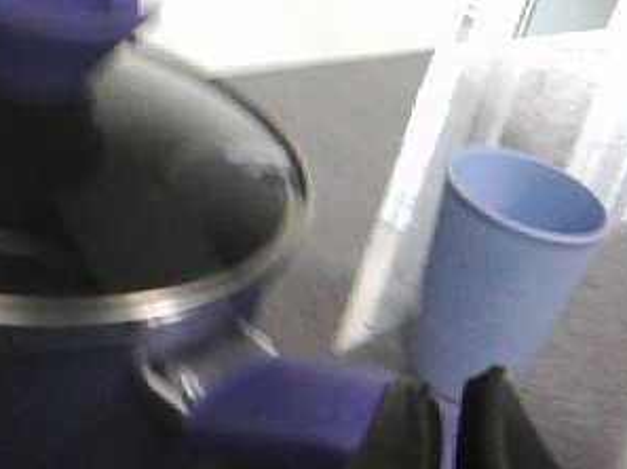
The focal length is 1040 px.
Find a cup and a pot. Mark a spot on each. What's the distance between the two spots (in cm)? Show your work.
Cup: pixel (520, 231), depth ≈ 44.8 cm
Pot: pixel (13, 237), depth ≈ 25.7 cm
Offset across the image ≈ 13.7 cm
Depth offset = 44.8 − 25.7 = 19.1 cm
Total distance = √(offset across the image² + depth offset²) = √(13.7² + 19.1²) = 23.5 cm
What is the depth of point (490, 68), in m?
0.93
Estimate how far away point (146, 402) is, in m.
0.26
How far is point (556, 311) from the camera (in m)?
0.49
